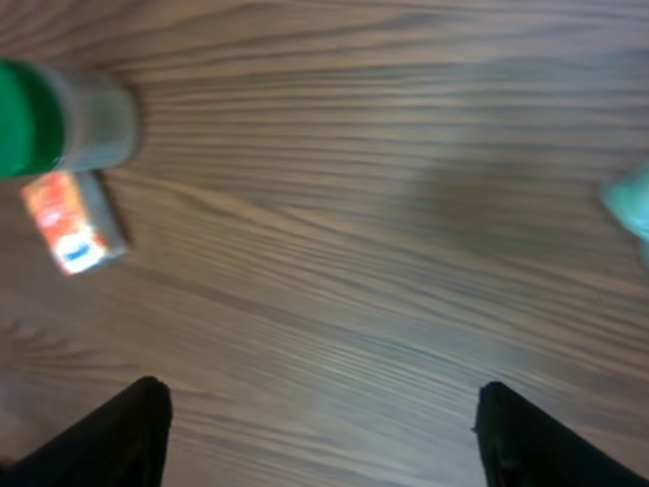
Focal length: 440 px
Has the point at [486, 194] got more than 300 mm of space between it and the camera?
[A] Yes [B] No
B

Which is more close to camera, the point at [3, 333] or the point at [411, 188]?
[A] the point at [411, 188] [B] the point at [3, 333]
A

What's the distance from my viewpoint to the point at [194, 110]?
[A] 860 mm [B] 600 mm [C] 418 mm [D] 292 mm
D

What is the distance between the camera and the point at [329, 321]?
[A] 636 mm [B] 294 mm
B

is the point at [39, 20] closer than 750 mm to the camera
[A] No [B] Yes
B

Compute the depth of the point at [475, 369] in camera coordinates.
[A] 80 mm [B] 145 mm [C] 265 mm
C

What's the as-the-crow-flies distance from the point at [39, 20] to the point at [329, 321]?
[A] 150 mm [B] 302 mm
B

